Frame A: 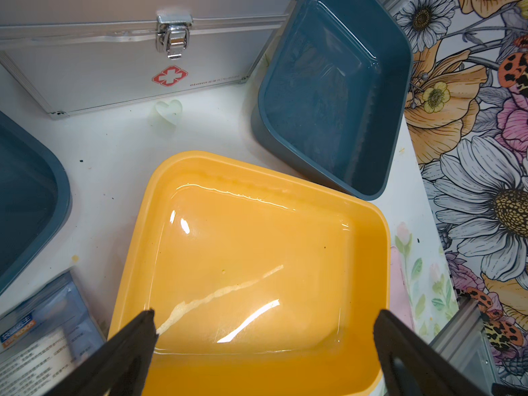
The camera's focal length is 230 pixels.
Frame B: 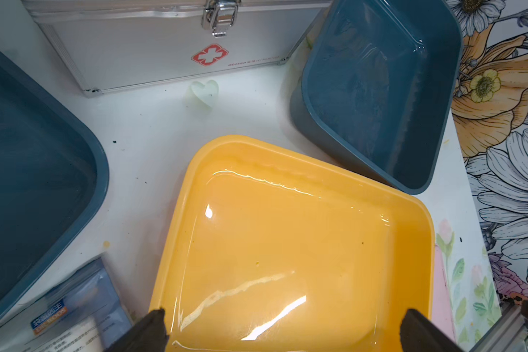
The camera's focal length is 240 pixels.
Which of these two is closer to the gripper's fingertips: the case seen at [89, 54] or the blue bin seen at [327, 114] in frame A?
the case
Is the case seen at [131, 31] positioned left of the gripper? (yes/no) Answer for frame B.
yes
